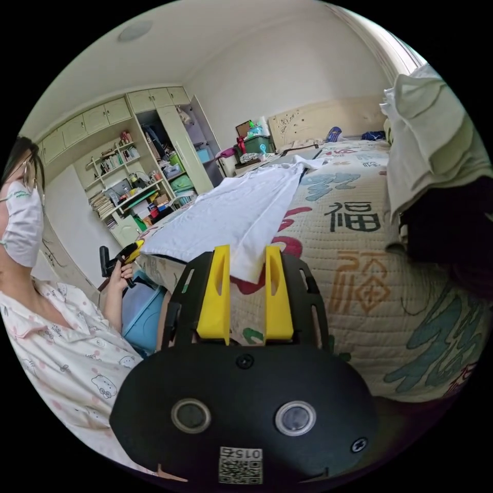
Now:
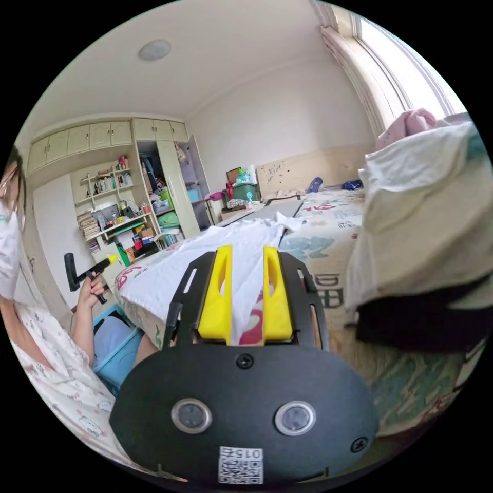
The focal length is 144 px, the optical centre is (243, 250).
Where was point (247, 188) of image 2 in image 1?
[259, 140]
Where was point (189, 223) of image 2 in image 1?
[202, 183]
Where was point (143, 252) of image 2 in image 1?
[160, 218]
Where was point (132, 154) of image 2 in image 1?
[133, 127]
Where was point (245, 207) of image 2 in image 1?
[259, 160]
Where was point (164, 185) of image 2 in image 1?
[172, 149]
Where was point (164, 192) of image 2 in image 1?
[172, 157]
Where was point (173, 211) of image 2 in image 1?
[185, 174]
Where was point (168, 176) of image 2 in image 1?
[175, 141]
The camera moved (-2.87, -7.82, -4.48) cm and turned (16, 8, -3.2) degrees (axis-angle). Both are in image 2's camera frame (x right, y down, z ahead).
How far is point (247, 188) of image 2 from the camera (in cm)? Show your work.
Same point in image 1: (259, 140)
Lens distortion: too large to triangulate
Estimated depth ≈ 304.1 cm
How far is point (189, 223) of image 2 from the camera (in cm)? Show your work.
Same point in image 1: (202, 183)
Lens distortion: too large to triangulate
Estimated depth ≈ 379.0 cm
